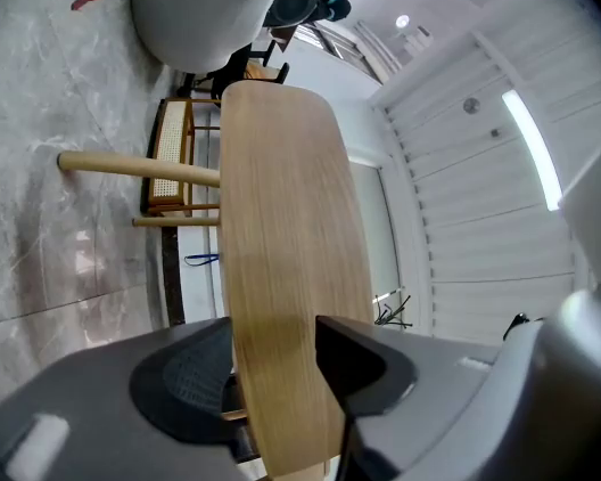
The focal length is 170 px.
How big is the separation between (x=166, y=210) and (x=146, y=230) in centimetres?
17.2

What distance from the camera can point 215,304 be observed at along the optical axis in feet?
3.227

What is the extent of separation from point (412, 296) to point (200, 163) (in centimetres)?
295.3

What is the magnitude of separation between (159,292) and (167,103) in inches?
41.86

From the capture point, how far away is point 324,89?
191.0 centimetres

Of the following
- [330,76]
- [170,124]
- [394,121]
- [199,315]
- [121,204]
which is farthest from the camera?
[394,121]

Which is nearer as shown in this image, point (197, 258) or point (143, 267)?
point (143, 267)

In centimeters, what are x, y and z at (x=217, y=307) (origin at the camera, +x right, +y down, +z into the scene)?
(-51.8, 43.2, 98.5)

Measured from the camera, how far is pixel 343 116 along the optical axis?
1.960 m

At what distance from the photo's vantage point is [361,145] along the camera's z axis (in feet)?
6.634

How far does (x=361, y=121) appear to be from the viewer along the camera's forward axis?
7.113 feet

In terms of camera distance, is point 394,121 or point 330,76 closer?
point 330,76

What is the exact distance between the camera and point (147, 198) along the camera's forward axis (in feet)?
1.896

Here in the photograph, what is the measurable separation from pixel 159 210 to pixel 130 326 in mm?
476

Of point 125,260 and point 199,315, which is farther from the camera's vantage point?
point 199,315

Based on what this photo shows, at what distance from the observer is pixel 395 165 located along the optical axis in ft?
7.705

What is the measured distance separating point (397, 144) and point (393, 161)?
0.381 metres

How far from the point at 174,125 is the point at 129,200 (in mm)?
470

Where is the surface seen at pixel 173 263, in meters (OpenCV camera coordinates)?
(-0.759, 0.148, 0.871)

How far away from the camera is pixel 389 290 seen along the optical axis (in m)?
2.198

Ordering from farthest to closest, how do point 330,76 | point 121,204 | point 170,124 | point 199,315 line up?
point 330,76, point 199,315, point 170,124, point 121,204

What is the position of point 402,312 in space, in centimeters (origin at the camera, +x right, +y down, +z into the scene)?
(152.4, 107.0, 230.7)

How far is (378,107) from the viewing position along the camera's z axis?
244.9 cm
